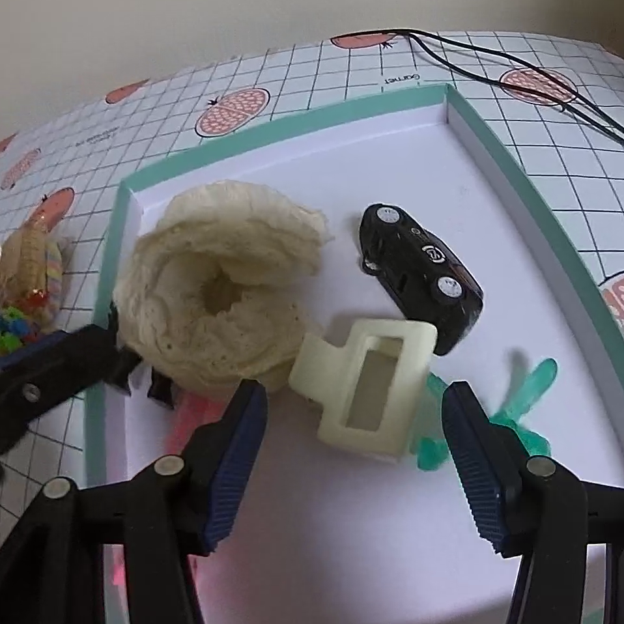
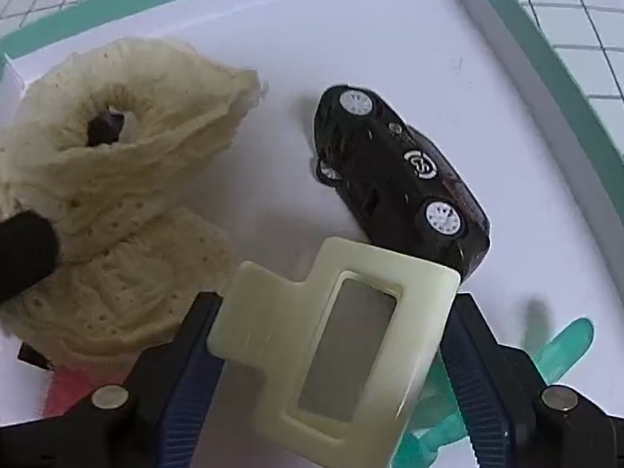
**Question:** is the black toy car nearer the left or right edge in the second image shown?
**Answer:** Right.

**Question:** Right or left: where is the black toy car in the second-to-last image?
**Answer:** Right.

